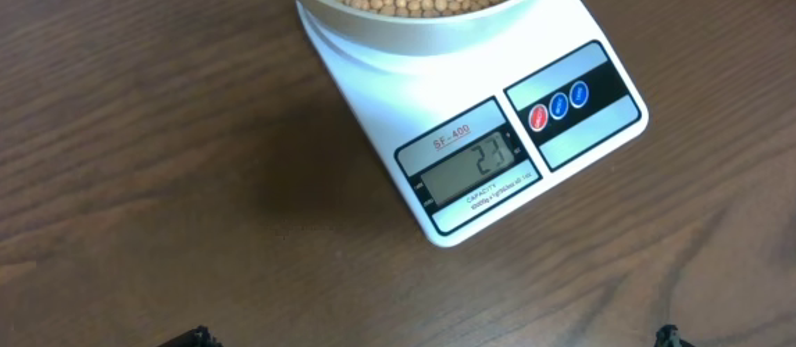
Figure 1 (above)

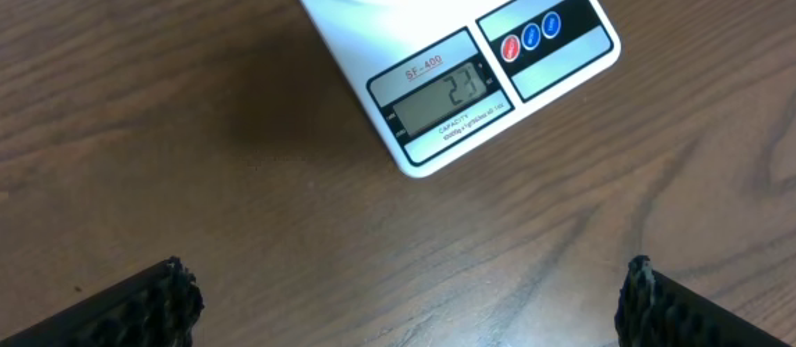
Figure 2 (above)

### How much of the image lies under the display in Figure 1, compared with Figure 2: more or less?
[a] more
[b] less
b

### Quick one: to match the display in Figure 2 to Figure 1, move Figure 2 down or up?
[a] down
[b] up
a

